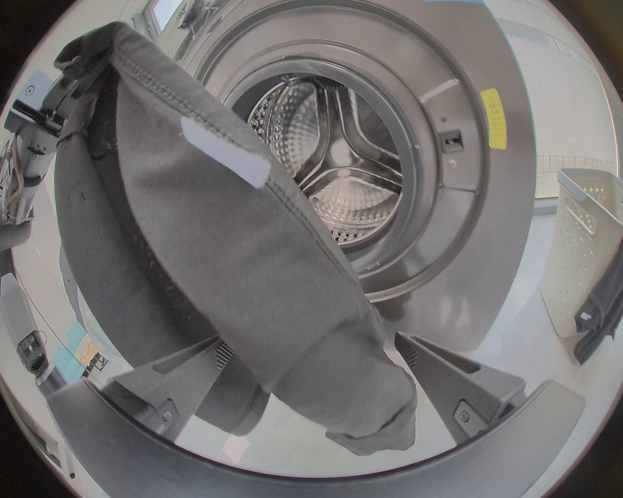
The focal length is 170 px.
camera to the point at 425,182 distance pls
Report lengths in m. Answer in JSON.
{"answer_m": 0.15}
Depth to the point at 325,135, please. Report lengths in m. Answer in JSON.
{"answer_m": 0.41}
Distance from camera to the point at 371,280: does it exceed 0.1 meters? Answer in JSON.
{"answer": true}
